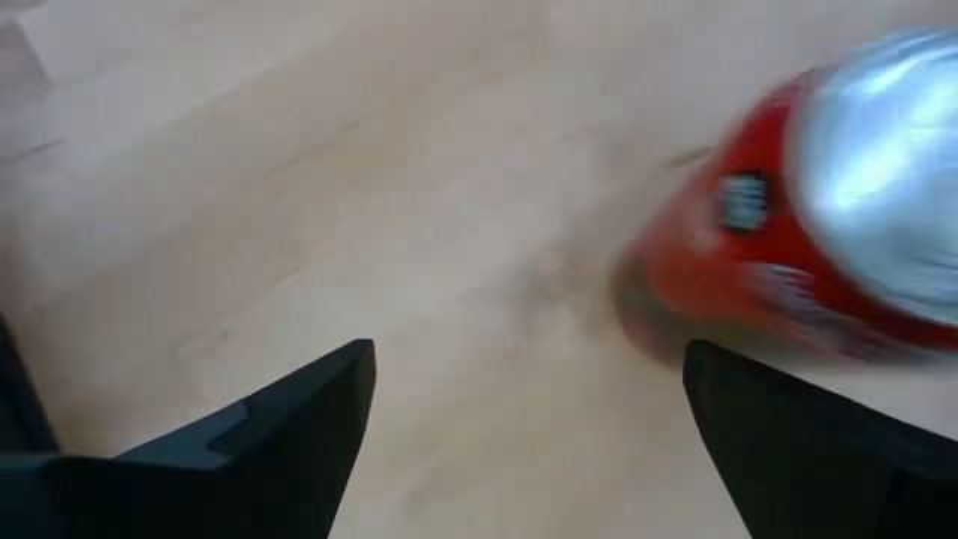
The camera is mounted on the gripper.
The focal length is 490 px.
Q: Would lining up on the can at (838, 225) mean heading right?
A: yes
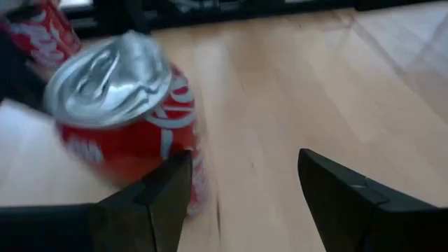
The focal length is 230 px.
Q: Would lining up on the can at (133, 133) mean heading right?
A: no
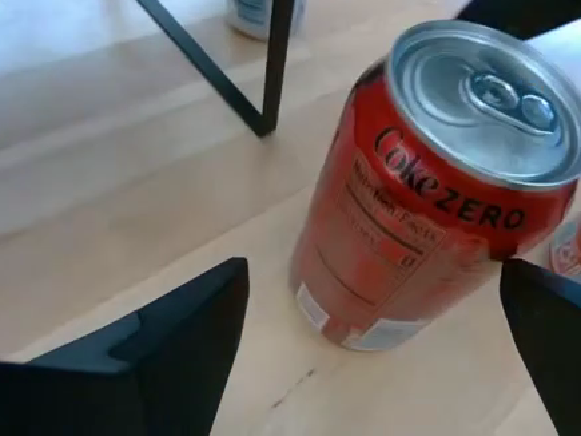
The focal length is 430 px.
Q: Would lining up on the red Coke Zero can at (438, 183) mean heading right?
A: yes
